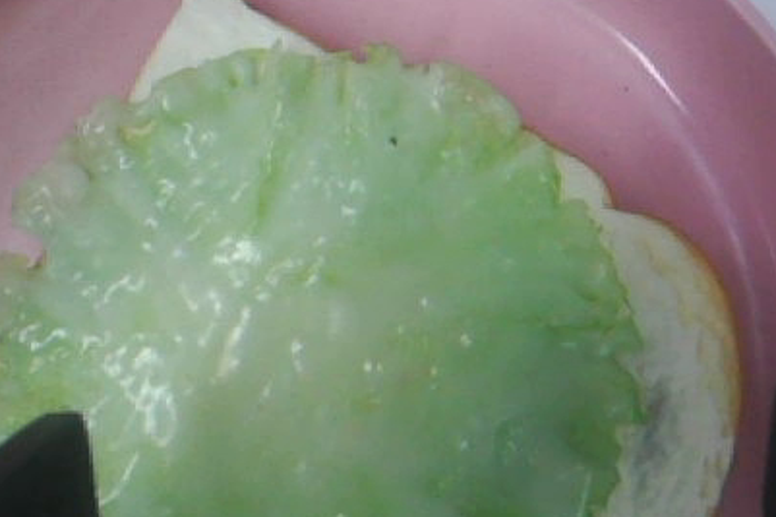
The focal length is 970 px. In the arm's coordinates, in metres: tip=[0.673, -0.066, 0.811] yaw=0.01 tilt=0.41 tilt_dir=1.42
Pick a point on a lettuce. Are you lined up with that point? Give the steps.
Lettuce: at (326, 312)
Where the gripper would land: (389, 404)
Offset right in the image ≈ -0.011 m
Offset up in the image ≈ 0.015 m
Image right, in the arm's axes = (cos(yaw), sin(yaw)) = (cos(0.01), sin(0.01)) = (1.000, 0.010)
Image up, in the arm's axes = (-sin(yaw), cos(yaw)) = (-0.010, 1.000)
Move = offset right × image right + offset up × image up = -0.011 × (1.000, 0.010) + 0.015 × (-0.010, 1.000) = (-0.011, 0.015) m
Goal = tip + move = (0.673, -0.066) + (-0.011, 0.015) = (0.662, -0.051) m
Distance to move = √((-0.011)² + 0.015²) = 0.019 m
Lined up (within 0.02 m)? 0.019 < 0.02, so yes
